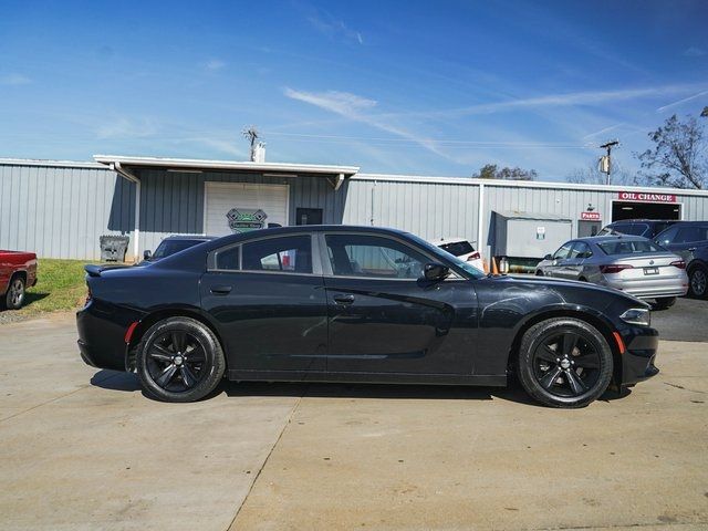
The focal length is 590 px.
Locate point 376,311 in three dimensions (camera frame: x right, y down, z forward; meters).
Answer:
(0.19, 0.38, 4.89)

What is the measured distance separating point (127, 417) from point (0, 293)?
28.0ft

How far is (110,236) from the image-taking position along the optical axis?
2067 centimetres

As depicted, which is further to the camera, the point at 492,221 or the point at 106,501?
the point at 492,221

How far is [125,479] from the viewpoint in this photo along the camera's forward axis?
351 centimetres

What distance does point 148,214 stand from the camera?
2133 cm

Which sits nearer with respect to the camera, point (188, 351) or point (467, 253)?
point (188, 351)

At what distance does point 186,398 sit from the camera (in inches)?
199

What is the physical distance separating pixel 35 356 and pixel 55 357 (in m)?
0.30

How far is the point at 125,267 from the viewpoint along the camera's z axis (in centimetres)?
573

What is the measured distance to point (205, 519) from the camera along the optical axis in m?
3.02

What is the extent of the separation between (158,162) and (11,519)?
17.7 meters

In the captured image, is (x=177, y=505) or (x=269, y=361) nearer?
(x=177, y=505)

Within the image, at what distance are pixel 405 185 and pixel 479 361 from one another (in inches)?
685

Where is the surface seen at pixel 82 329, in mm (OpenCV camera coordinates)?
(-2394, 561, 5238)

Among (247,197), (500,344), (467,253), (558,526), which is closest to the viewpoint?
(558,526)

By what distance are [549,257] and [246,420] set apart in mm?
10433

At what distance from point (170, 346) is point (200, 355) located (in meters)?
0.30

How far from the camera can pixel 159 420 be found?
4625mm

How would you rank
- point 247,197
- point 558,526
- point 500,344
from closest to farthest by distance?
point 558,526, point 500,344, point 247,197

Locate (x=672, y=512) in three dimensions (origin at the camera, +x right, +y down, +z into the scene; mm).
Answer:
(1645, 1279, 3072)

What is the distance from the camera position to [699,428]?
14.6ft

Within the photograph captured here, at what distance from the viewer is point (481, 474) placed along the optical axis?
142 inches
